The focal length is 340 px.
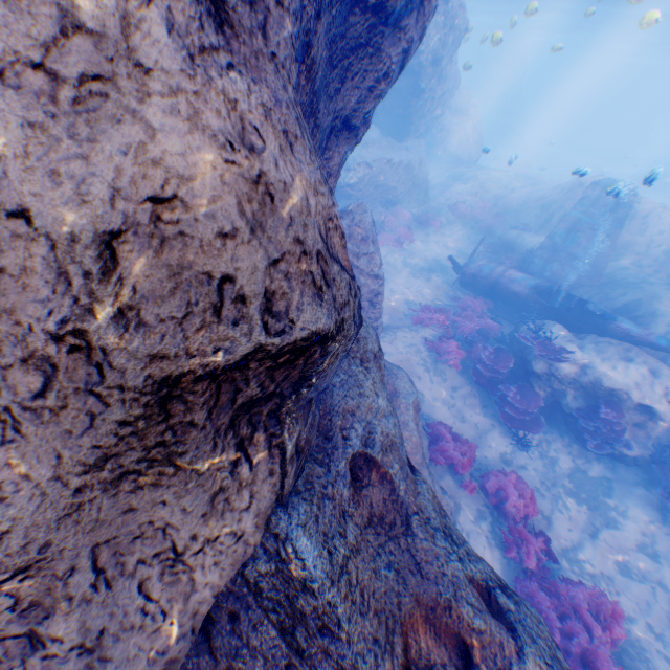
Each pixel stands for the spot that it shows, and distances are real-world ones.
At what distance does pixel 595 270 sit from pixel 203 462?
15743 mm

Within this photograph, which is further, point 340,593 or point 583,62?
point 583,62

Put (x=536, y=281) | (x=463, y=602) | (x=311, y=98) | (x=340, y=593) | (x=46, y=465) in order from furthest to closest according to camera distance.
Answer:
(x=536, y=281) > (x=311, y=98) > (x=463, y=602) > (x=340, y=593) > (x=46, y=465)

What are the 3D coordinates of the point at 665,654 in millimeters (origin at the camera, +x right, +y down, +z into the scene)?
(6359, 6157, 6449)

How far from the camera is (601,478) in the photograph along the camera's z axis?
30.0 ft

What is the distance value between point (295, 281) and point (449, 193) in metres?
22.6

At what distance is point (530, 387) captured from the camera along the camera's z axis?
10102 mm

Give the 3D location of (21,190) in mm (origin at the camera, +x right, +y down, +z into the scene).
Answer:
(-1409, -652, 1506)

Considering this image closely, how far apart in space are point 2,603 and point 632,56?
86106 mm

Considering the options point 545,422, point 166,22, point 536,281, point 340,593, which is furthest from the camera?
point 536,281

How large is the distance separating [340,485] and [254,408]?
1.27 metres

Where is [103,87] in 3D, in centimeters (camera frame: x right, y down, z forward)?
(-113, -120, 163)

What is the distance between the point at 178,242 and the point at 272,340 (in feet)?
2.56

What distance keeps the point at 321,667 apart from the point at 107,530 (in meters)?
1.79

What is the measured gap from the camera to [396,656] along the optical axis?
251 cm

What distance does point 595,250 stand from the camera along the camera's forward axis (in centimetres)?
1332

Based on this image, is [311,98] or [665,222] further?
[665,222]

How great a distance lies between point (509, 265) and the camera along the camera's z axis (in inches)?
565

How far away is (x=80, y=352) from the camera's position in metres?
1.71

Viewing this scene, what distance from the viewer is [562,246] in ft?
45.5

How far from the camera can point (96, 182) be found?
1627mm

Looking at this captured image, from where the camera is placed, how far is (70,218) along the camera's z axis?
1.60 metres

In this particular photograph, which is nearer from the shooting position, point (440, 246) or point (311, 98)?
point (311, 98)
